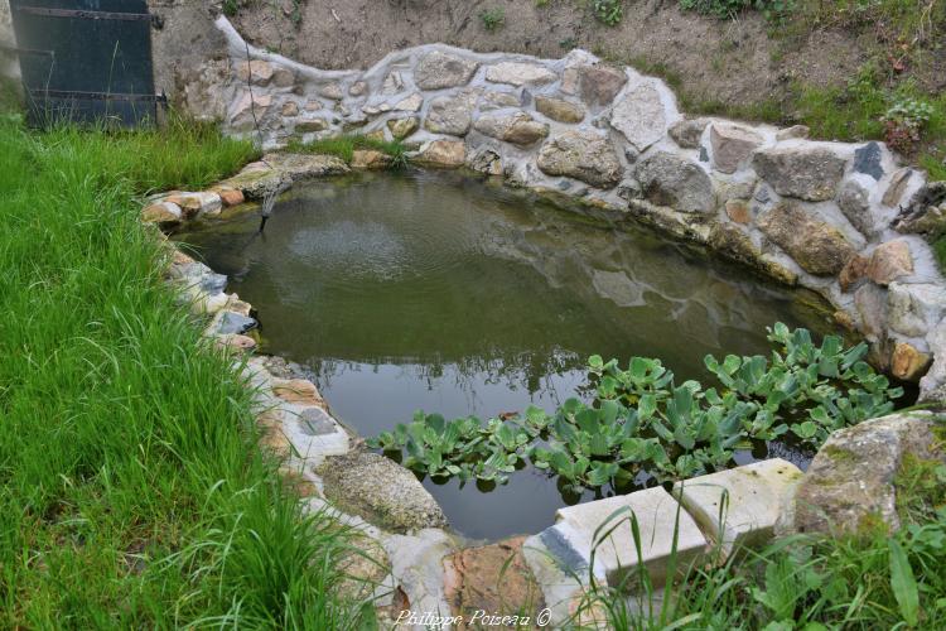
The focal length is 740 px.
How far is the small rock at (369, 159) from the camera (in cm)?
601.6
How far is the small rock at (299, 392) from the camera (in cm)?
279.3
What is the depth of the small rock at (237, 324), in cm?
329.9
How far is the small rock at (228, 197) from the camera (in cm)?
499.6
